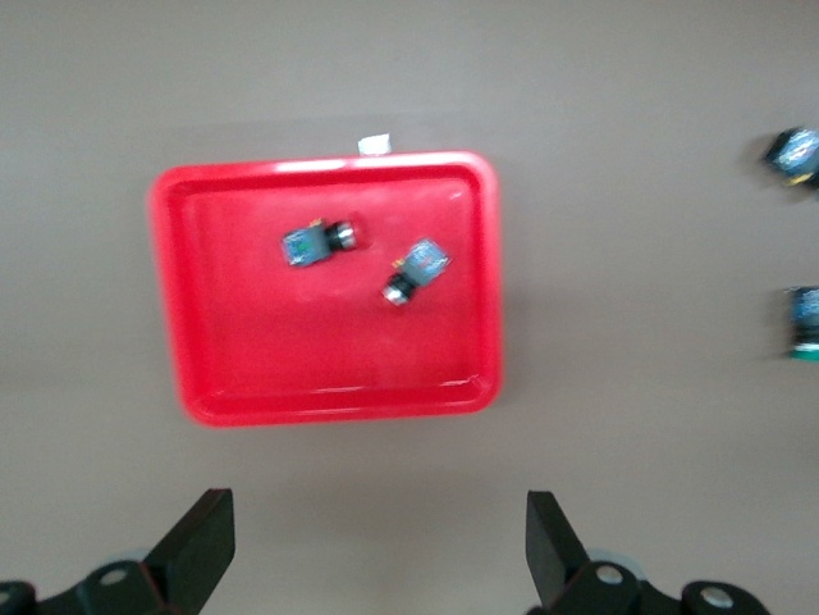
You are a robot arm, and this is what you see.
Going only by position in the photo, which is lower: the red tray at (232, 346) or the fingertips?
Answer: the fingertips
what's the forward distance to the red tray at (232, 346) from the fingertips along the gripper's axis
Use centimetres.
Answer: 36 cm
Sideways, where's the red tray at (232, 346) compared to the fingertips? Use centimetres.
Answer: left: 18 cm
